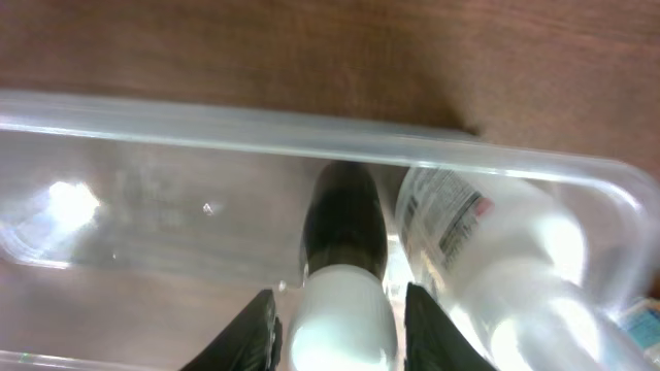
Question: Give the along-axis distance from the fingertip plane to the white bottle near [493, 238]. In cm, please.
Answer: 1.1

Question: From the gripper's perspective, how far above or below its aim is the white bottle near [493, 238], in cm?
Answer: up 1.6

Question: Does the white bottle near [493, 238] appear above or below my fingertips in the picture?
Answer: above

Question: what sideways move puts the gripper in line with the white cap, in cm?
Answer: right 0.4

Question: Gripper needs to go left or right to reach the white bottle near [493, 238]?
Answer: right

